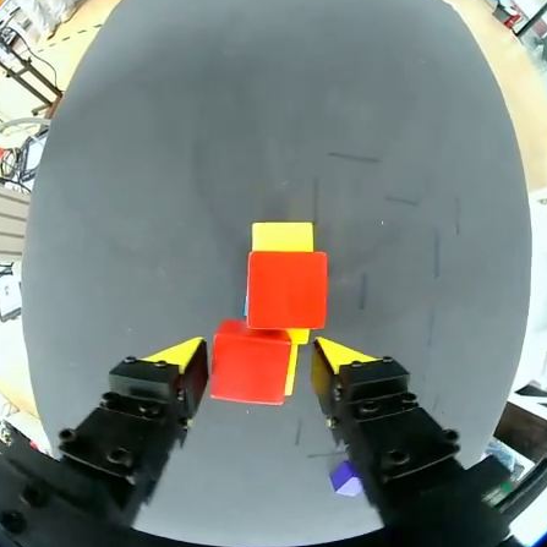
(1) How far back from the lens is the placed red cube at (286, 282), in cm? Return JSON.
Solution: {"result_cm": 9.4}
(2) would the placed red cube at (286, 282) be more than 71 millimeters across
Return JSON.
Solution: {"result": false}
